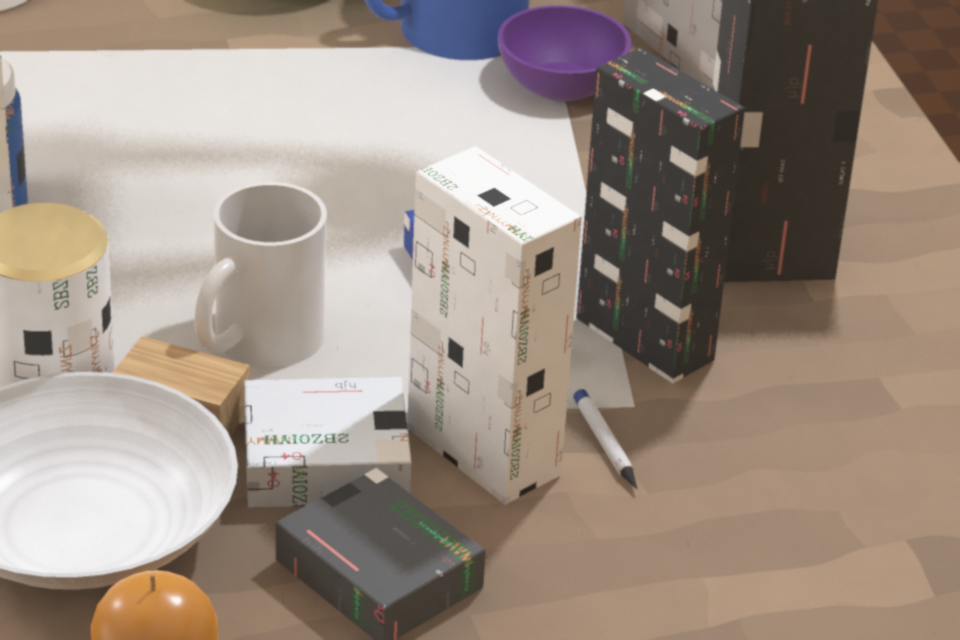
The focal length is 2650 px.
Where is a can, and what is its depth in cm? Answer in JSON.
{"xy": [53, 293], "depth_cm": 145.6}
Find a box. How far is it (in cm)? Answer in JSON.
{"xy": [379, 555], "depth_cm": 139.8}
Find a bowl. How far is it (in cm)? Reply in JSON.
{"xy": [560, 49], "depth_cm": 186.0}
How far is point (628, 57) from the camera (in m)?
1.52
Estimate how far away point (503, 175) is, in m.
1.42
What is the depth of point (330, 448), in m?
1.46
